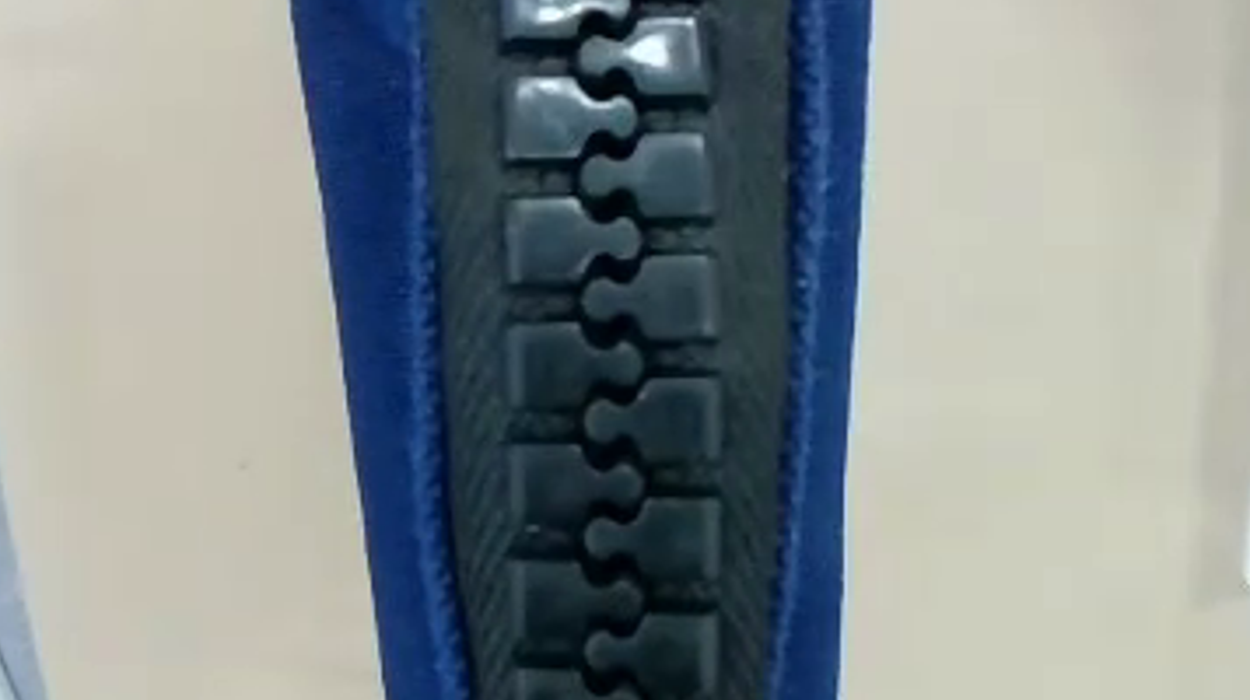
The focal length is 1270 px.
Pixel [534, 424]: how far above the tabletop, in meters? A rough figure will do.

0.33 meters

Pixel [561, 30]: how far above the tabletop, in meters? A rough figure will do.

0.32 meters

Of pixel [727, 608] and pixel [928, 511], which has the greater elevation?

Pixel [727, 608]

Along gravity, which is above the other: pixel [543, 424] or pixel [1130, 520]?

Pixel [543, 424]

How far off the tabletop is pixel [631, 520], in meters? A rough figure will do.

0.33 meters

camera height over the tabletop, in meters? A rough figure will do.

0.40 meters

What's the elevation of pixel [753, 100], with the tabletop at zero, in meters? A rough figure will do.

0.32 meters

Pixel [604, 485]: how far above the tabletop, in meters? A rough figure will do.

0.33 meters

